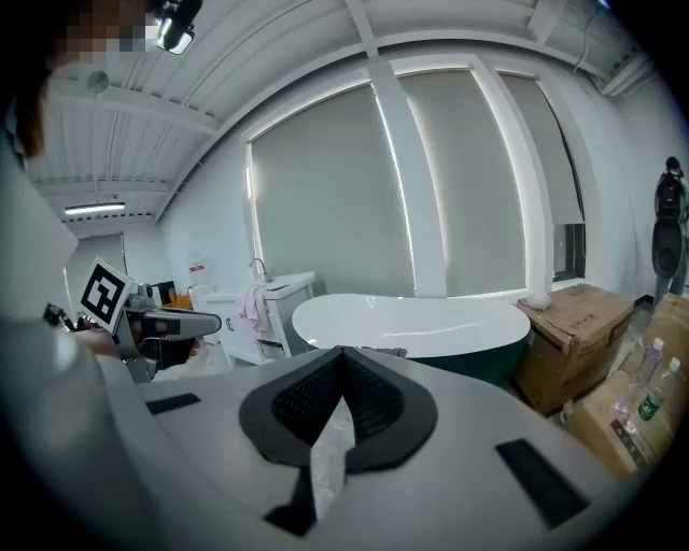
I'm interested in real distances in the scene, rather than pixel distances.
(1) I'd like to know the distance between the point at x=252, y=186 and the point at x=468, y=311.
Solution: 234.9 cm
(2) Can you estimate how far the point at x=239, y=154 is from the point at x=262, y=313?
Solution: 186.2 cm
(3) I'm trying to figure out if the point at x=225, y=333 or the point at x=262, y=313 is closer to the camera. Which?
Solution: The point at x=262, y=313
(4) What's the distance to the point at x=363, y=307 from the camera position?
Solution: 114.9 cm
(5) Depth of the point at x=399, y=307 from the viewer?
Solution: 108.0 cm
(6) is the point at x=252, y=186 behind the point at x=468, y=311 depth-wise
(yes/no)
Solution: Yes
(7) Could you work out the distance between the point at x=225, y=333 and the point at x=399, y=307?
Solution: 145.4 cm
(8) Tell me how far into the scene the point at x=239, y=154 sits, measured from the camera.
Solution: 145.4 cm
